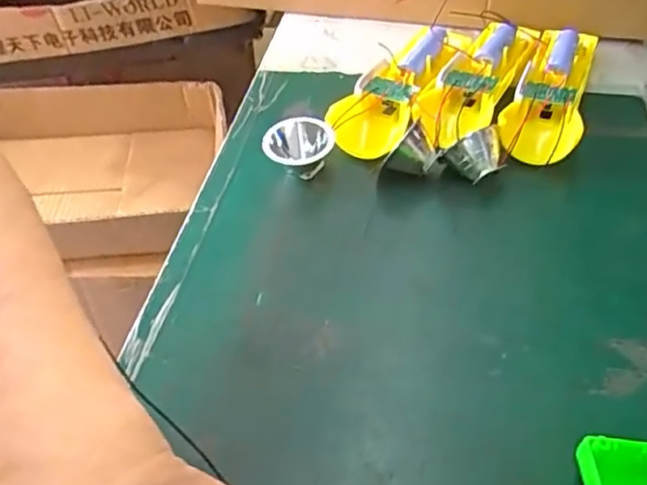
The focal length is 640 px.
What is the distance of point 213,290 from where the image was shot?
0.349 m

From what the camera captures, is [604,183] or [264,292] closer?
[264,292]

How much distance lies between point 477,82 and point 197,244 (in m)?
0.223

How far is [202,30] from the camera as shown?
28.00 inches

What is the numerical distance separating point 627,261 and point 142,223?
439 mm

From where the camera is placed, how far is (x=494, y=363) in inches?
12.04

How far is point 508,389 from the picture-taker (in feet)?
0.971

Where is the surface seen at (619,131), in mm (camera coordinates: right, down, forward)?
(208, -78, 432)

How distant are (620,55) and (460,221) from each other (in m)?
0.250

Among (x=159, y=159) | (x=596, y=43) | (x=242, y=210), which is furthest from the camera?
(x=159, y=159)

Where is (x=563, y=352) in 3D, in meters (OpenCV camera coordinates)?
(0.118, 0.054, 0.306)

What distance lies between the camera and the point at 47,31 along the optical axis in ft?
2.347

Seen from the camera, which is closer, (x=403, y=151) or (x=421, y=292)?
(x=421, y=292)

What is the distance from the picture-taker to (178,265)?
1.207 ft

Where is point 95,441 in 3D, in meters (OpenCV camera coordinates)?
(-0.059, 0.051, 0.169)

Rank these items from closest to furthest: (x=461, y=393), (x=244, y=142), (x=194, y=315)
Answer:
(x=461, y=393)
(x=194, y=315)
(x=244, y=142)

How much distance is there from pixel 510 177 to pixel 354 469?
217 millimetres

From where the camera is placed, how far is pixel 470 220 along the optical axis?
378 millimetres

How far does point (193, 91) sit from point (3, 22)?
208 millimetres

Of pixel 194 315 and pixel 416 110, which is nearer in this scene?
pixel 194 315

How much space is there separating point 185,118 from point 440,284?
527 millimetres

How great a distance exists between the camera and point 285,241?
0.374 meters

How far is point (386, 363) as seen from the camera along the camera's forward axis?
31.2 cm
